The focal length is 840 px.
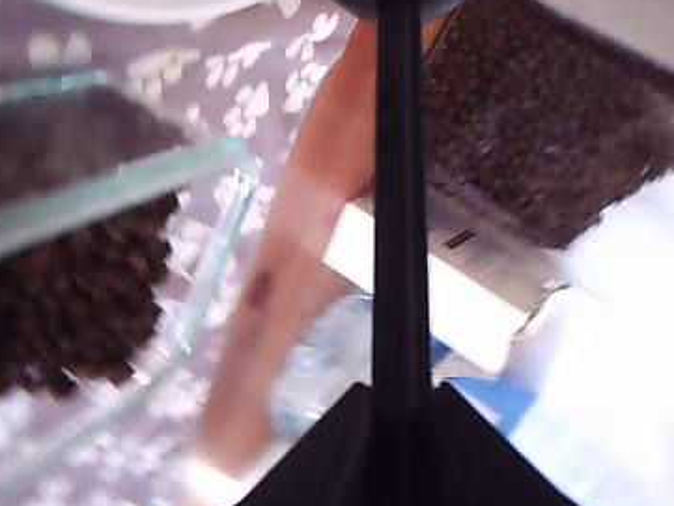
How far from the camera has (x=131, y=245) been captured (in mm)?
289

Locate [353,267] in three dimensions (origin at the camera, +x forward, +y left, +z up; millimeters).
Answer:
(599, -12, -11)

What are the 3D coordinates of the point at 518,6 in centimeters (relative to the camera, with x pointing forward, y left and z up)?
(52.9, -11.5, 15.7)

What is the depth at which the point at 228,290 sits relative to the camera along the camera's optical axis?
0.495 metres

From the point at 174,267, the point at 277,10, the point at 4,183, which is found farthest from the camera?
the point at 174,267

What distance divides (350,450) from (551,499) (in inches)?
1.01

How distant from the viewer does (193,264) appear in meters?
0.441

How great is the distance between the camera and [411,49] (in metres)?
0.154

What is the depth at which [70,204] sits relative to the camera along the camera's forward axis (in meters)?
0.214

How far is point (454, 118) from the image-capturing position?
54.5cm

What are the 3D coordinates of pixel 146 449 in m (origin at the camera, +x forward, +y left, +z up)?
(0.519, 0.114, -0.117)

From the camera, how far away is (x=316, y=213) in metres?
0.550

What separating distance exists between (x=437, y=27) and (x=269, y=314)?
0.223 metres

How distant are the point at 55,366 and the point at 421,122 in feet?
0.650

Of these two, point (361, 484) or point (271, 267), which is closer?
point (361, 484)

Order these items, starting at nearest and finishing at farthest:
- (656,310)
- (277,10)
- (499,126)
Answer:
1. (277,10)
2. (499,126)
3. (656,310)

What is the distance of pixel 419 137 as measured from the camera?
0.470 ft

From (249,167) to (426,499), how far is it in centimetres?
18.3

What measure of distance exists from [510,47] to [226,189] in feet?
0.718

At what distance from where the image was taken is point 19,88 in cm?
26.1

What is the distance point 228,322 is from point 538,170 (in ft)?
0.708

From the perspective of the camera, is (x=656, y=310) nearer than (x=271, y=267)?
No

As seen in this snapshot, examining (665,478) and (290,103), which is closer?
(290,103)
